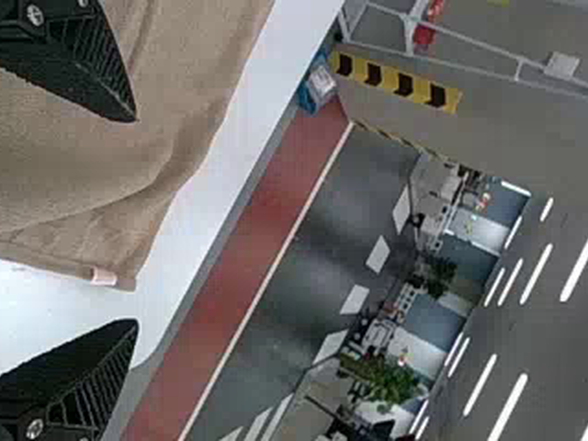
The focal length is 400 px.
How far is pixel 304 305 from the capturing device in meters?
4.505

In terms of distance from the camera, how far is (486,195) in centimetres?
1106.3

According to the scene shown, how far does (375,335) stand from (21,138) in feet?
32.891

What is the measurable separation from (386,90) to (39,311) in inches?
86.05

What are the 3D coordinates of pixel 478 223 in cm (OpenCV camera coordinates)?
(603.3, 9.0, 1298.5)

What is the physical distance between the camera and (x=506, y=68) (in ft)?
6.549

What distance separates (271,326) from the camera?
12.457ft

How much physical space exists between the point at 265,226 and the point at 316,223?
987 millimetres

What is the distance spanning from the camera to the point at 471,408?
7.508 m

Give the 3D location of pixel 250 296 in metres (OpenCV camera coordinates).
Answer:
(-0.328, 0.581, 3.044)

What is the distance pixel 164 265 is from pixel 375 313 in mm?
10692

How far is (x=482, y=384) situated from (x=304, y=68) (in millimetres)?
8562

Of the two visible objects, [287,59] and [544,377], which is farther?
[544,377]

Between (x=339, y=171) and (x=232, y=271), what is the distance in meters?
1.433

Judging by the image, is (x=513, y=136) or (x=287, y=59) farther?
(x=513, y=136)

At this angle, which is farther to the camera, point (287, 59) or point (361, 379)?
point (361, 379)

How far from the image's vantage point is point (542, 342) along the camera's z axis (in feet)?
18.393

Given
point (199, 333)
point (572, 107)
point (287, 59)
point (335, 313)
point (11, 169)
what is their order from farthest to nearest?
point (335, 313) → point (199, 333) → point (572, 107) → point (287, 59) → point (11, 169)

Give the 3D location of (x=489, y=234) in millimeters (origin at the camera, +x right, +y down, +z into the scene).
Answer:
(6338, 446, 12866)

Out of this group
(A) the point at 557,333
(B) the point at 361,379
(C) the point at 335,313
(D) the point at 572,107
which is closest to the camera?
(D) the point at 572,107

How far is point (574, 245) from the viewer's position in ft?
21.692

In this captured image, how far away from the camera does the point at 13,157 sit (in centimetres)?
29.3

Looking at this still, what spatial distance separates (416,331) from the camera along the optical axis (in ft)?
45.327
